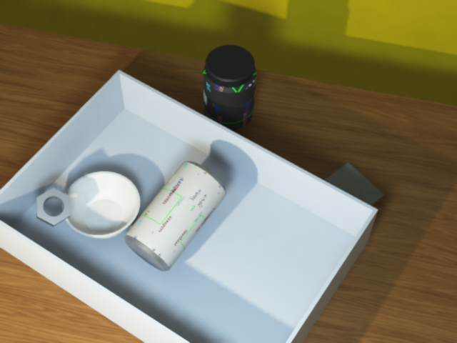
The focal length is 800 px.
Say the depth of the jar seen at x=229, y=86. Answer: Somewhere near 101.2 centimetres.
Say the depth of the nut seen at x=58, y=196. Answer: Somewhere near 95.0 centimetres.
Say the depth of the can seen at x=176, y=215. Answer: Somewhere near 92.6 centimetres.
Say the depth of the bowl seen at x=102, y=204. Answer: Somewhere near 101.3 centimetres.
Say the depth of the spot at pixel x=255, y=161. Answer: Somewhere near 100.7 centimetres.
Say the depth of the spot at pixel x=335, y=220. Answer: Somewhere near 99.7 centimetres.
